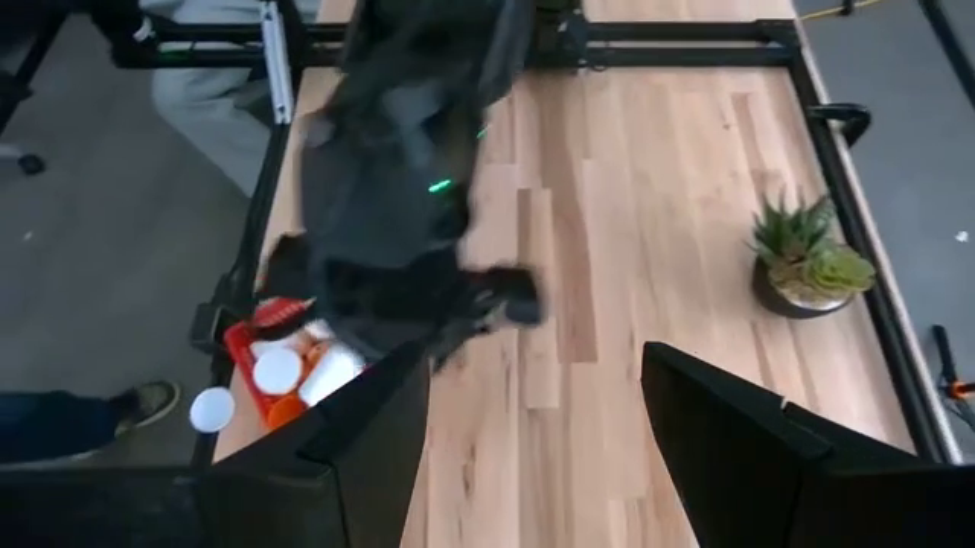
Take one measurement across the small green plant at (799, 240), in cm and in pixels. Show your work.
Actual span ≈ 11.3 cm
Edge pixels: (777, 206), (838, 299)
Span in the image = √((838 - 777)² + (299 - 206)²) = 111 px
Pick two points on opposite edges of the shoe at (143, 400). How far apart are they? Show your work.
Actual span ≈ 10.3 cm
Edge pixels: (138, 387), (152, 423)
Span in the image = √((152 - 138)² + (423 - 387)²) = 39 px
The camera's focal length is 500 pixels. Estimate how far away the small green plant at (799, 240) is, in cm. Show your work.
Distance = focal length · actual span / span in the image = 500 · 11.3 / 111 = 50.9 cm
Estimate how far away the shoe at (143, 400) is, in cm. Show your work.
Distance = focal length · actual span / span in the image = 500 · 10.3 / 39 = 132.1 cm
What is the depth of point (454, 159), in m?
0.23
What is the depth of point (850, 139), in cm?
67.9
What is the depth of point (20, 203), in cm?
162.0
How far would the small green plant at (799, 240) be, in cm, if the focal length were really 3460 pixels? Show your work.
Distance = focal length · actual span / span in the image = 3460 · 11.3 / 111 = 352.2 cm
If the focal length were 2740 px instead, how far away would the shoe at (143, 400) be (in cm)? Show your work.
Distance = focal length · actual span / span in the image = 2740 · 10.3 / 39 = 723.6 cm
